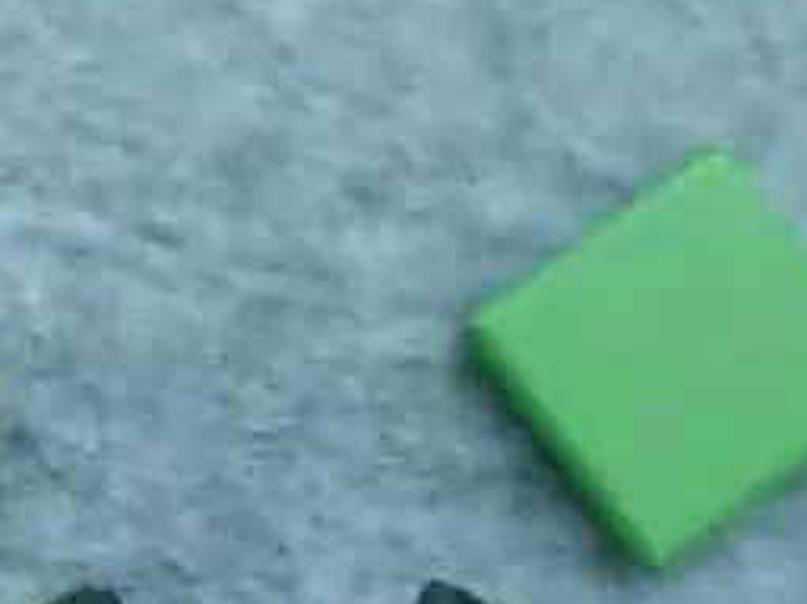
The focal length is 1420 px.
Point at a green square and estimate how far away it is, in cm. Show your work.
Pixel: (678, 355)
Edges: (593, 232), (779, 480)
Span in pixels = √((779 − 593)² + (480 − 232)²) = 310 px
Actual span ≈ 3.4 cm
Distance from the camera = focal length × actual span / span in pixels = 1420 × 3.4 / 310 = 15.6 cm
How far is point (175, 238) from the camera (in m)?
0.175
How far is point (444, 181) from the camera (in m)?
0.173
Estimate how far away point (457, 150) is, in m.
0.173
